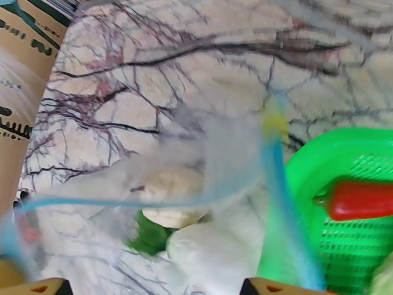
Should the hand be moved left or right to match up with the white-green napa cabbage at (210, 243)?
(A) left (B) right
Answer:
B
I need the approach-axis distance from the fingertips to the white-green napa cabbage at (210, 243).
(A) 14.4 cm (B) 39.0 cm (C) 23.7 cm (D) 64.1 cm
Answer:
A
